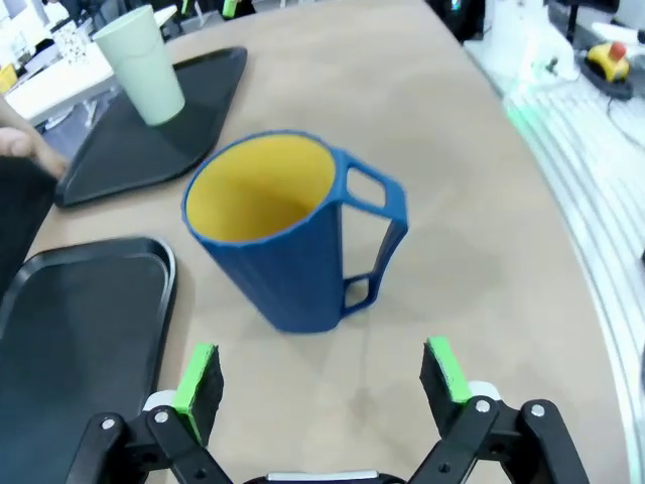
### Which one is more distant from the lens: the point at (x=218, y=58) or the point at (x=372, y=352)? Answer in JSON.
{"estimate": "point at (x=218, y=58)"}

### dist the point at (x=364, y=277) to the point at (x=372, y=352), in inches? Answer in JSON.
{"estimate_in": 2.0}

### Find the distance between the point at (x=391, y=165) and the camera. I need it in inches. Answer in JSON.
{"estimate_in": 12.9}

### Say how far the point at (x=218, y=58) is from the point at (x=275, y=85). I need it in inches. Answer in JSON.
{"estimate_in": 7.6}

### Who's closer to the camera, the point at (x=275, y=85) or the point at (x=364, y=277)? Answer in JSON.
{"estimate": "point at (x=364, y=277)"}

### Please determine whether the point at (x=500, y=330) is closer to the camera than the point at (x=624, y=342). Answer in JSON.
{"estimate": true}

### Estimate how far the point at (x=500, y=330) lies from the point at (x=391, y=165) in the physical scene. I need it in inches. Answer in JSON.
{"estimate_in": 7.0}

